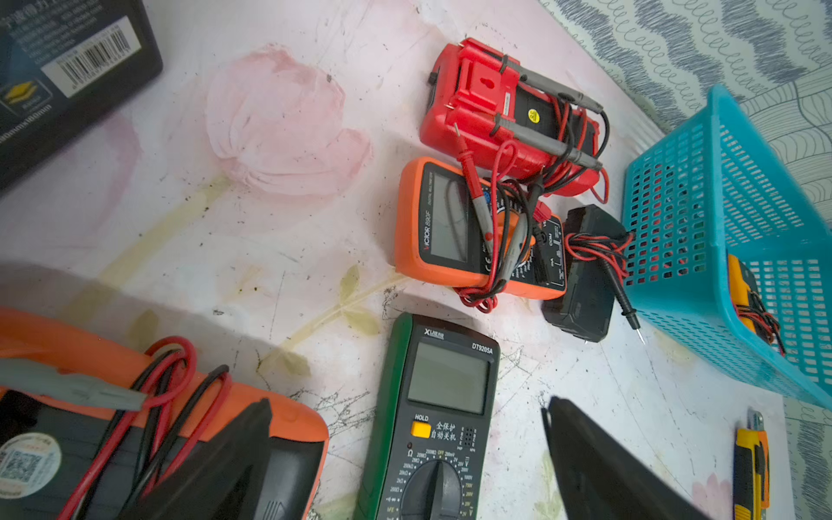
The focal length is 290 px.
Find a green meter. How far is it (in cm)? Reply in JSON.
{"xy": [426, 457], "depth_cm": 18.7}
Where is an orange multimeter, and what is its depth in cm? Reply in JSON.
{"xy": [440, 244], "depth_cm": 19.8}
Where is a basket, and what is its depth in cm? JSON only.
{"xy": [715, 199], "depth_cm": 26.3}
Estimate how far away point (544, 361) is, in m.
0.282
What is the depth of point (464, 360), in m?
0.212
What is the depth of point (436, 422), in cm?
19.4
